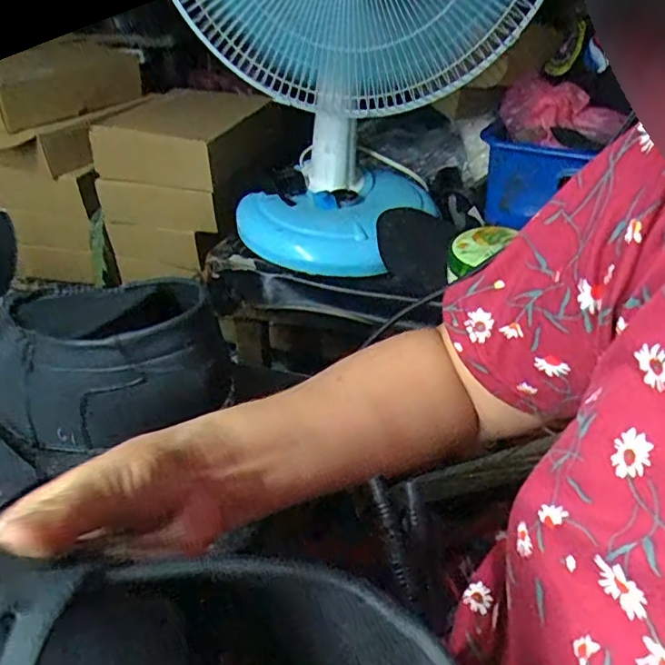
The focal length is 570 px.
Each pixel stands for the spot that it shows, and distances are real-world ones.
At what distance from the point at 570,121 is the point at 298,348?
1.556 ft

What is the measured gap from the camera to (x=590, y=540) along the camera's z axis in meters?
0.22

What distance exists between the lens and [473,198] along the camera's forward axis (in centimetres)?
84.8

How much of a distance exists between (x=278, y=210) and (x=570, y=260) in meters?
0.57

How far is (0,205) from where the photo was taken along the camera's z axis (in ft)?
3.55

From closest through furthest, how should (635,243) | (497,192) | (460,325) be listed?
(635,243), (460,325), (497,192)

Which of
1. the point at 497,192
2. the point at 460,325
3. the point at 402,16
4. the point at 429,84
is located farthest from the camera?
the point at 497,192

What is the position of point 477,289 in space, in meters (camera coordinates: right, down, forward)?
(0.079, -0.024, 0.313)

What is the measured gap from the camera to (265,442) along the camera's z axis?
0.30 meters

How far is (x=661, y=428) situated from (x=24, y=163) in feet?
3.30

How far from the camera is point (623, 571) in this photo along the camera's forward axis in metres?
0.20

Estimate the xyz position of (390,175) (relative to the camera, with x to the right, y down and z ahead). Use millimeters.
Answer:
(87, -237, 861)

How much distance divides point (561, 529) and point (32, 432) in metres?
0.35

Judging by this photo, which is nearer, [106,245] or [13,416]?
[13,416]

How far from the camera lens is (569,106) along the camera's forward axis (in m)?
0.70

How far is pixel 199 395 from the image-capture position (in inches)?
15.03

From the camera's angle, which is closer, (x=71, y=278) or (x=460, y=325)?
(x=460, y=325)

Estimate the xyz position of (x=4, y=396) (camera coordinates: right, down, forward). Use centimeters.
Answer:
(-24.3, 4.7, 42.2)

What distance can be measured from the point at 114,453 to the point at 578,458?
202 mm

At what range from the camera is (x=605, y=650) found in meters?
0.21

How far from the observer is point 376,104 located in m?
0.65

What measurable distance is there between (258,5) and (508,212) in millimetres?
375

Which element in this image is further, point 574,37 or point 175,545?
point 574,37
